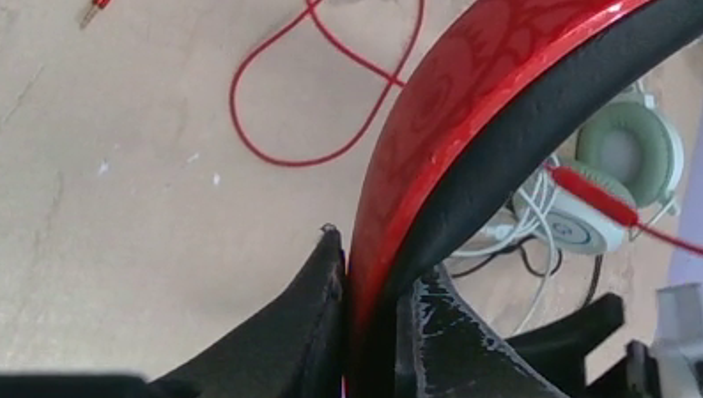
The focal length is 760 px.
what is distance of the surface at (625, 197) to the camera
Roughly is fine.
63 cm

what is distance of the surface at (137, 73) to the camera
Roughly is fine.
44 cm

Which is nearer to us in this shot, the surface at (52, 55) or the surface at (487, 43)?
The surface at (487, 43)

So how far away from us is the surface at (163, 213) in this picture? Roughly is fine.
47 cm

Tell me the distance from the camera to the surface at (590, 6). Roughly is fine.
10 cm

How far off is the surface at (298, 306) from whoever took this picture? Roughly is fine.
11 cm

